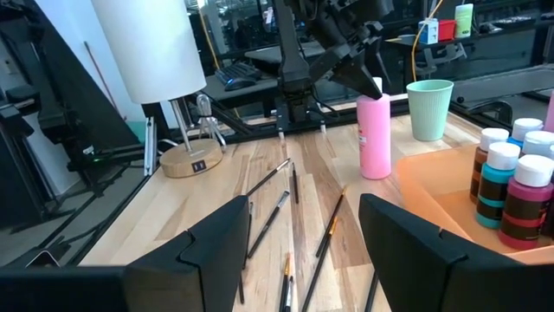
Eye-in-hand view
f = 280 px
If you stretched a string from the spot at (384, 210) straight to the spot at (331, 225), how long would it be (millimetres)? 308
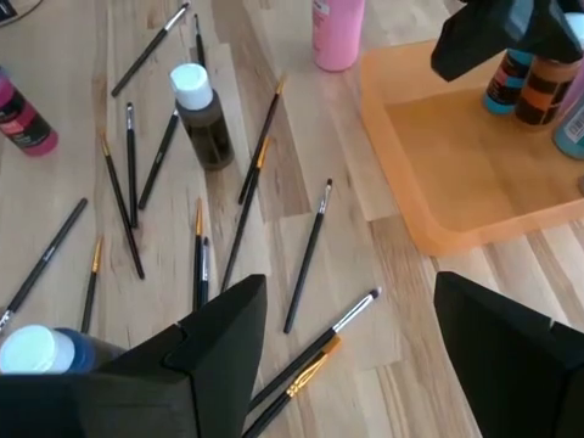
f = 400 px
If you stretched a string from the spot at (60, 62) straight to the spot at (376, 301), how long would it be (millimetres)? 414
